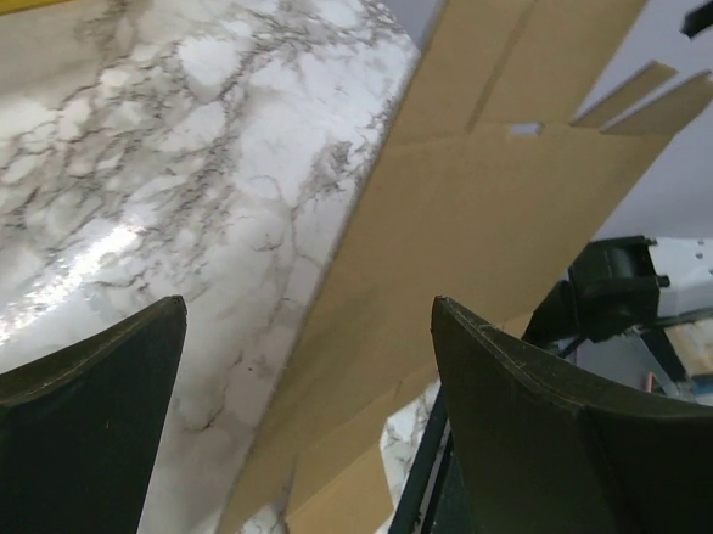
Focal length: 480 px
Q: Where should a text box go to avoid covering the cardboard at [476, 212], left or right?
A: Left.
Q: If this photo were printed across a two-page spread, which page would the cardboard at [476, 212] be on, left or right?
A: Right.
